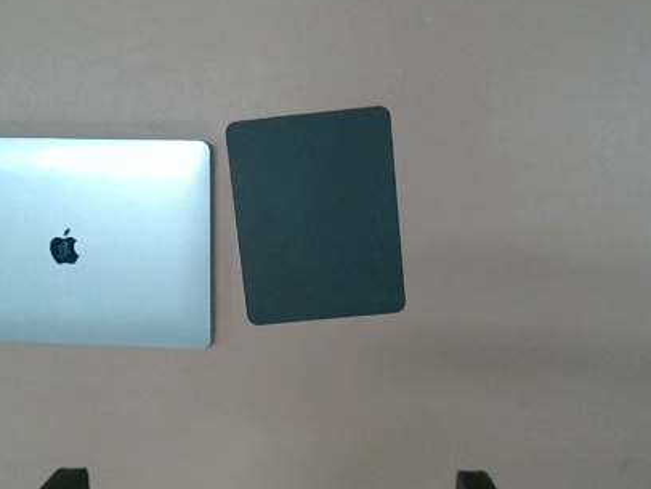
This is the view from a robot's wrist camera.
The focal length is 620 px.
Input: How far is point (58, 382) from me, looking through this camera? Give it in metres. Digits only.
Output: 0.648
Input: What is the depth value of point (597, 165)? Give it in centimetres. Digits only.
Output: 62.2
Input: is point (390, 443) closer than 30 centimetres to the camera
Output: nope
